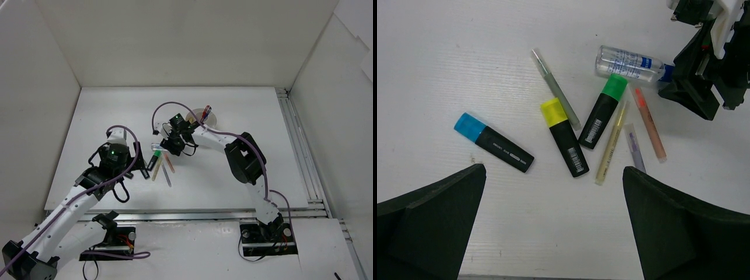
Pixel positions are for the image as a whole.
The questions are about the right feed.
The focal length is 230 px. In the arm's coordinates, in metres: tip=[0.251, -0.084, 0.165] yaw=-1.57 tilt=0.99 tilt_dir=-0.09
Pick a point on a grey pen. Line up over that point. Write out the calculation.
Grey pen: at (555, 87)
Where the gripper would land: (541, 168)
Gap right in the image ≈ 0.017 m
Gap up in the image ≈ 0.106 m
Image right, in the arm's axes = (cos(yaw), sin(yaw)) = (cos(-1.57), sin(-1.57)) = (0.001, -1.000)
Image up, in the arm's axes = (-sin(yaw), cos(yaw)) = (1.000, 0.001)
Move = gap right × image right + gap up × image up = 0.017 × (0.001, -1.000) + 0.106 × (1.000, 0.001) = (0.106, -0.017) m
Goal = tip + move = (0.251, -0.084) + (0.106, -0.017) = (0.357, -0.101) m
Distance to move = √(0.106² + (-0.017)²) = 0.107 m
Already lined up (within 0.02 m)? 0.107 ≥ 0.02, so no
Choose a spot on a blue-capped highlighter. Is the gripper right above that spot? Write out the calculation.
Blue-capped highlighter: at (493, 144)
Where the gripper would land: (541, 168)
Gap right in the image ≈ -0.059 m
Gap up in the image ≈ 0.029 m
Image right, in the arm's axes = (cos(yaw), sin(yaw)) = (cos(-1.57), sin(-1.57)) = (0.001, -1.000)
Image up, in the arm's axes = (-sin(yaw), cos(yaw)) = (1.000, 0.001)
Move = gap right × image right + gap up × image up = -0.059 × (0.001, -1.000) + 0.029 × (1.000, 0.001) = (0.029, 0.059) m
Goal = tip + move = (0.251, -0.084) + (0.029, 0.059) = (0.280, -0.025) m
Distance to move = √(0.029² + 0.059²) = 0.066 m
Lined up (within 0.02 m)? 0.066 ≥ 0.02, so no
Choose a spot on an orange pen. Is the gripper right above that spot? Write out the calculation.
Orange pen: at (650, 131)
Where the gripper would land: (541, 168)
Gap right in the image ≈ 0.149 m
Gap up in the image ≈ 0.051 m
Image right, in the arm's axes = (cos(yaw), sin(yaw)) = (cos(-1.57), sin(-1.57)) = (0.001, -1.000)
Image up, in the arm's axes = (-sin(yaw), cos(yaw)) = (1.000, 0.001)
Move = gap right × image right + gap up × image up = 0.149 × (0.001, -1.000) + 0.051 × (1.000, 0.001) = (0.051, -0.149) m
Goal = tip + move = (0.251, -0.084) + (0.051, -0.149) = (0.302, -0.233) m
Distance to move = √(0.051² + (-0.149)²) = 0.157 m
Lined up (within 0.02 m)? 0.157 ≥ 0.02, so no
